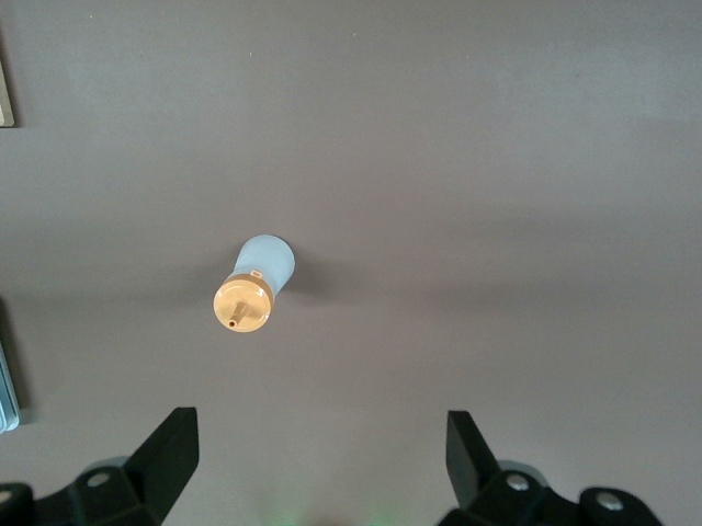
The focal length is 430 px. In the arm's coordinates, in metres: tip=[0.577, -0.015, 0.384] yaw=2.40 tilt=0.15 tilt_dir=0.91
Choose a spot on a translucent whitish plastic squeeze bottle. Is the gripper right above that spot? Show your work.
Translucent whitish plastic squeeze bottle: at (245, 298)
Spot straight below the gripper: (337, 232)
Offset right in the image ≈ -0.084 m
Offset up in the image ≈ -0.030 m
Image right, in the arm's axes = (cos(yaw), sin(yaw)) = (cos(2.40), sin(2.40)) = (-0.737, 0.675)
Image up, in the arm's axes = (-sin(yaw), cos(yaw)) = (-0.675, -0.737)
Move = offset right × image right + offset up × image up = -0.084 × (-0.737, 0.675) + (-0.030) × (-0.675, -0.737) = (0.082, -0.035) m
New position = tip + move = (0.577, -0.015) + (0.082, -0.035) = (0.659, -0.050) m
Length of the move = √(0.082² + (-0.035)²) = 0.089 m
Lined up (within 0.02 m)? 0.089 ≥ 0.02, so no
